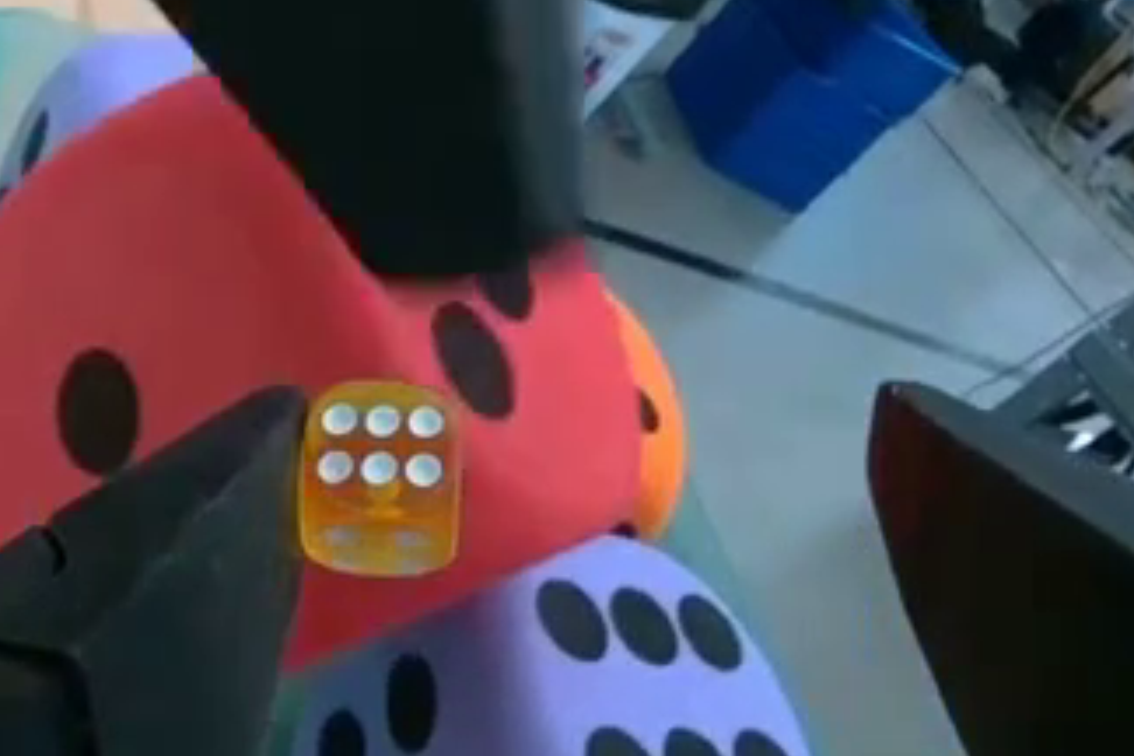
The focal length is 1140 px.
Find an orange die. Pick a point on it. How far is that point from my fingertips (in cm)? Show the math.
Where the fingertips would meet: pixel (590, 437), depth ~ 10.9 cm
Orange die: pixel (383, 463), depth ~ 11.3 cm
Forward = object depth - fingertip depth = 11.3 - 10.9 = 0.4 cm
Right of the fingertips ~ -2.0 cm
Down from the fingertips ~ 0.3 cm
Distance = sqrt(forward**2 + right**2 + down**2) = sqrt(0.4**2 + (-2.0)**2 + 0.3**2) = 2.1 cm
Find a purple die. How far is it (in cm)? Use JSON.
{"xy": [561, 722], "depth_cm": 19.5}
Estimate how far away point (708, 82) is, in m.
3.590
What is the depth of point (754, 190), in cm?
349.5
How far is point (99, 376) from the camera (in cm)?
15.4
